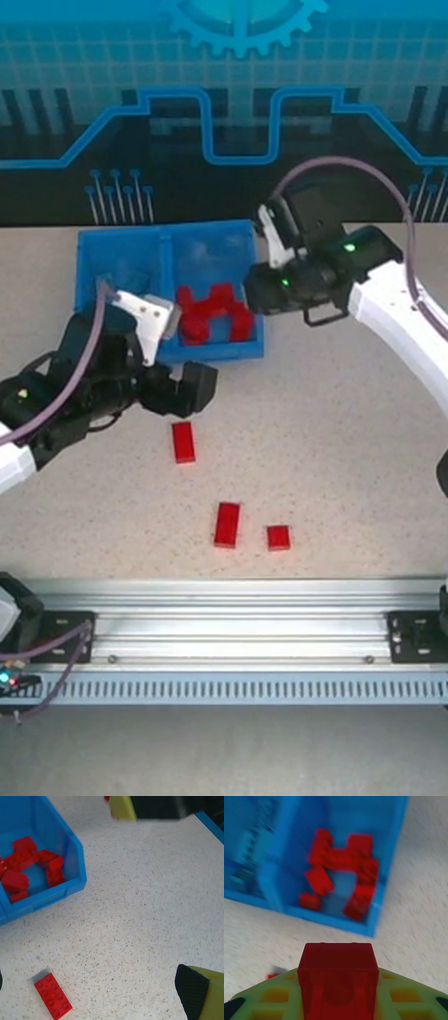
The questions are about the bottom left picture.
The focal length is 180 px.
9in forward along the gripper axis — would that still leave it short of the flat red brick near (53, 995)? Nope
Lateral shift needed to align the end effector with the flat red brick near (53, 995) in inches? 2.1in to the left
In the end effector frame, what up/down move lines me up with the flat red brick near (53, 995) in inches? 6.8in down
